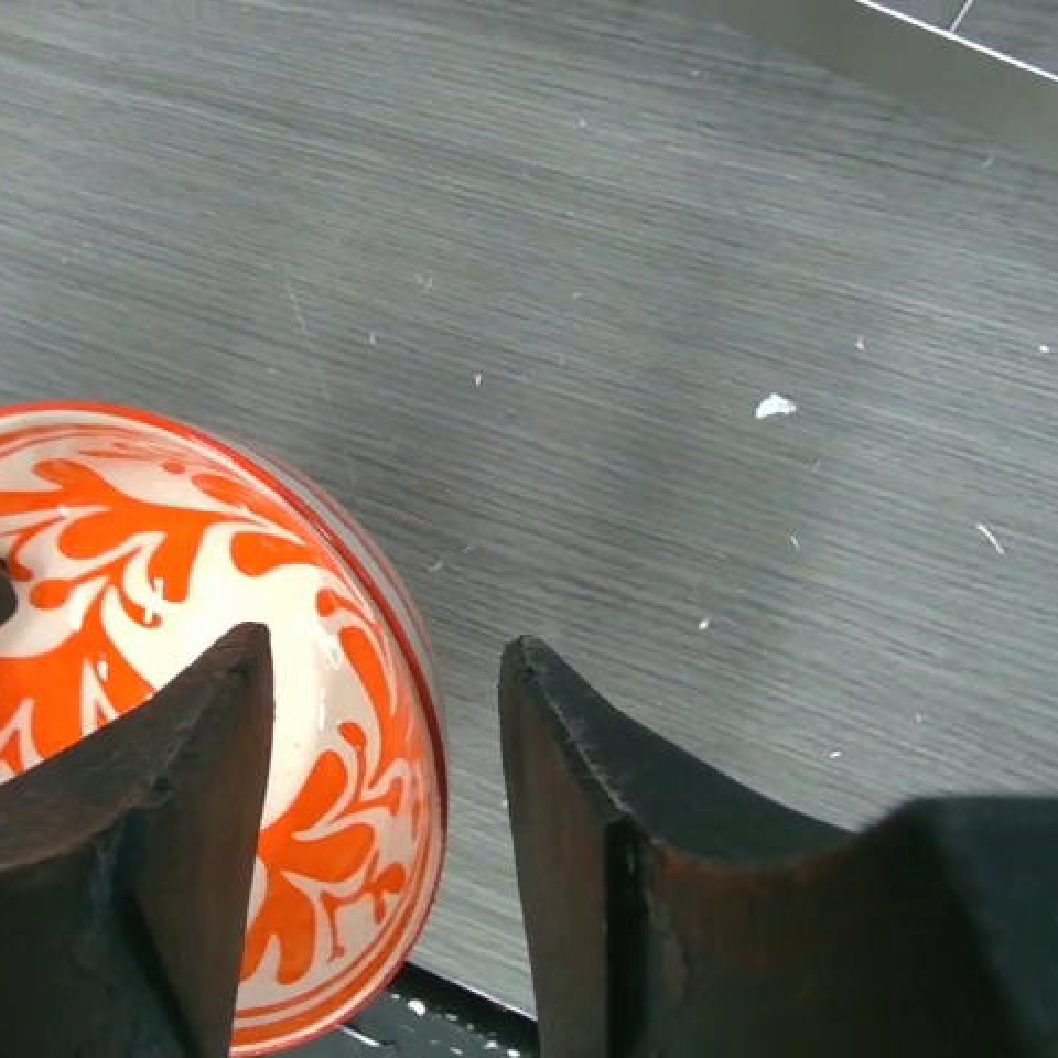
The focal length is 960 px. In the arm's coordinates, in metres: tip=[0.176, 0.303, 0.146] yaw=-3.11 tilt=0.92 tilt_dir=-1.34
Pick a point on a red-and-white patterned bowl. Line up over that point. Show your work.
Red-and-white patterned bowl: at (122, 594)
Where the gripper would land: (384, 656)
Error right in the picture ≈ -0.062 m
Error up in the picture ≈ 0.008 m
Picture right, in the arm's axes = (cos(yaw), sin(yaw)) = (cos(-3.11), sin(-3.11)) = (-1.000, -0.032)
Picture up, in the arm's axes = (-sin(yaw), cos(yaw)) = (0.032, -1.000)
Move = error right × picture right + error up × picture up = -0.062 × (-1.000, -0.032) + 0.008 × (0.032, -1.000) = (0.062, -0.006) m
Target = tip + move = (0.176, 0.303) + (0.062, -0.006) = (0.238, 0.297) m
Length of the move = √(0.062² + (-0.006)²) = 0.062 m
Lined up before the move (within 0.02 m)? 0.062 ≥ 0.02, so no
